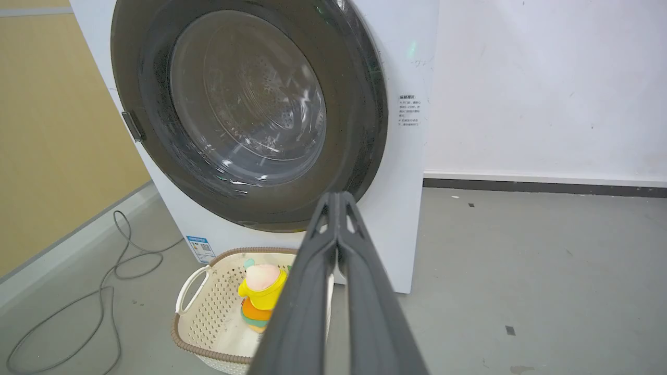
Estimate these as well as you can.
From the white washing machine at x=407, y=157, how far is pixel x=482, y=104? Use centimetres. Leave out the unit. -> 57.3
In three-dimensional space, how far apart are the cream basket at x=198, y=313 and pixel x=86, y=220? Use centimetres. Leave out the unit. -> 77.2
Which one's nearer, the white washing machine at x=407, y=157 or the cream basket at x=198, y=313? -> white washing machine
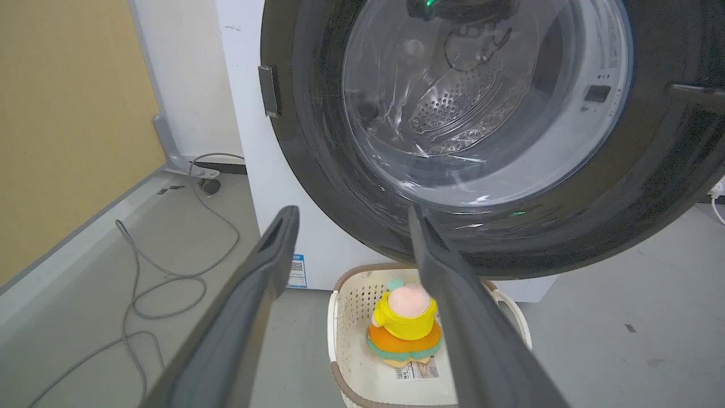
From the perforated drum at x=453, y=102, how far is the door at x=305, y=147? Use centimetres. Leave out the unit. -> 23.5
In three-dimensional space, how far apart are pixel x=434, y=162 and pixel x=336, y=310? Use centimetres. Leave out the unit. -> 29.4
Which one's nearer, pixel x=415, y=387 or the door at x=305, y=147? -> door at x=305, y=147
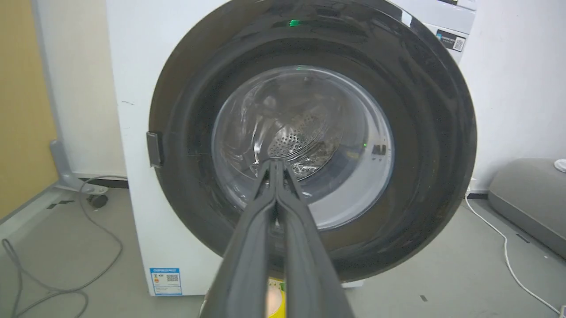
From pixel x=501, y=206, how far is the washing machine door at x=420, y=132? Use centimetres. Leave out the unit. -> 138.4
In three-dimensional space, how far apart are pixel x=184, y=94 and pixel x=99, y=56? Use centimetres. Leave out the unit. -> 72.7
